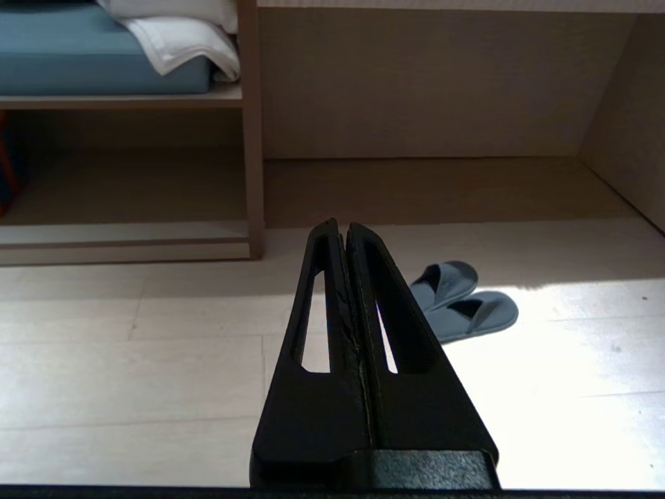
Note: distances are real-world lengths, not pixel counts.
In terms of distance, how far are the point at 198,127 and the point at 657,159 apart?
138.1 cm

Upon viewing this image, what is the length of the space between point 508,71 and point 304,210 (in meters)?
0.798

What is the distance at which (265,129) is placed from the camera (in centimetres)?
147.9

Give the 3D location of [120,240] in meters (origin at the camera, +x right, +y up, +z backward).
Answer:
(-0.521, 0.023, -1.076)

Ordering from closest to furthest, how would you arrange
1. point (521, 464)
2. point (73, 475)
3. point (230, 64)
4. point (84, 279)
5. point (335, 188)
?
point (73, 475) → point (521, 464) → point (230, 64) → point (84, 279) → point (335, 188)

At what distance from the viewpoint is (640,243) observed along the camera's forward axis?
4.305ft

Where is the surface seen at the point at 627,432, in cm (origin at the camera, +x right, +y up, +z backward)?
(55.2, -34.3, -86.3)

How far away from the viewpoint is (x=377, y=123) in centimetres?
151.9

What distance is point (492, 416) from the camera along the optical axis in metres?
0.873

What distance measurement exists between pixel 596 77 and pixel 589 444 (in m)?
1.211

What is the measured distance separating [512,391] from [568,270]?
0.452 meters

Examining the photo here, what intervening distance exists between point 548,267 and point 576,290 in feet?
0.297

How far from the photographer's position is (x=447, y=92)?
1.481 meters

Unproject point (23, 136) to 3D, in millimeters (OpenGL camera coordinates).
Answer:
(-943, 347, -1317)

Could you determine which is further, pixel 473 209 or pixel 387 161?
pixel 387 161

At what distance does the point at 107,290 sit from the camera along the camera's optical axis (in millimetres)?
1046

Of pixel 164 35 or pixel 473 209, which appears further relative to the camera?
pixel 473 209

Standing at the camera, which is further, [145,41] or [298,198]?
[298,198]

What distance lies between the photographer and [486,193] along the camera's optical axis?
1.476 meters

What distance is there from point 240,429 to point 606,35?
1551 mm

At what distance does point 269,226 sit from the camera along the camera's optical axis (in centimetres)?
127.4

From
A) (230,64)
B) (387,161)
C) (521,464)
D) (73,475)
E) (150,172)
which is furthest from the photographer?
(387,161)

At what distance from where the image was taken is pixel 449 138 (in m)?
1.588
